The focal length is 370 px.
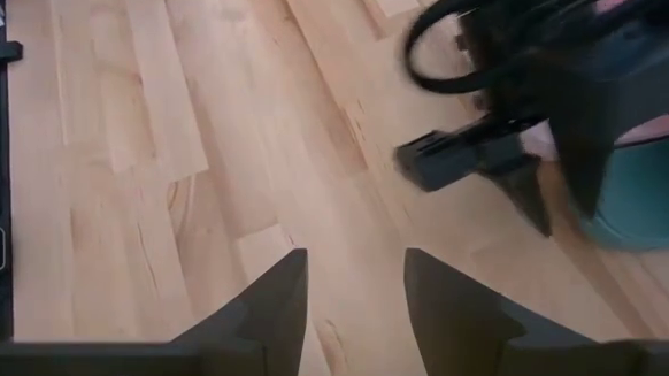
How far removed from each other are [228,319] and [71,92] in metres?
0.460

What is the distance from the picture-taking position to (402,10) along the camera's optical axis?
420 millimetres

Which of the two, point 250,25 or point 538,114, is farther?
point 250,25

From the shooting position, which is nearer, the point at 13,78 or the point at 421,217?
the point at 421,217

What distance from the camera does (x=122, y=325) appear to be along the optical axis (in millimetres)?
302

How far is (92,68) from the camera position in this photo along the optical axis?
420 millimetres

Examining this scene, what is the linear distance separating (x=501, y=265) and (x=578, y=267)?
0.059 metres

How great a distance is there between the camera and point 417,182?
0.225m

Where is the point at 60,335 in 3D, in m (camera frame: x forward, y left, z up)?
(0.302, 0.231, -0.124)

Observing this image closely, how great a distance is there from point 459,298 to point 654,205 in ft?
0.992

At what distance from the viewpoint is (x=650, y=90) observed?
0.530 feet

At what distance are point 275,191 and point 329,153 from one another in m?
0.062

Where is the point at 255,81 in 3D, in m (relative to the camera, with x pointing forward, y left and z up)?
(0.395, 0.084, 0.113)

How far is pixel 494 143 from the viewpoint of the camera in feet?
0.729

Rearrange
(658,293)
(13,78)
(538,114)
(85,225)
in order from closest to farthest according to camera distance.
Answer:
(538,114) → (658,293) → (85,225) → (13,78)

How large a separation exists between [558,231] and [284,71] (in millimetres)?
299

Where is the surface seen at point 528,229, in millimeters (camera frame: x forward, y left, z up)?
(311, -161, -34)

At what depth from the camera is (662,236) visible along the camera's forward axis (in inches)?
10.80

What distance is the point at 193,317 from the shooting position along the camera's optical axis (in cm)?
30.0

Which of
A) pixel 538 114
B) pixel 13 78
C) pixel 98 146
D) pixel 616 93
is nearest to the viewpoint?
pixel 616 93

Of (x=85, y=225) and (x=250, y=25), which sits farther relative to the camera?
(x=250, y=25)

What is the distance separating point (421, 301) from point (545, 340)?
0.035 meters

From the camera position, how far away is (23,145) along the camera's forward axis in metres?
0.385
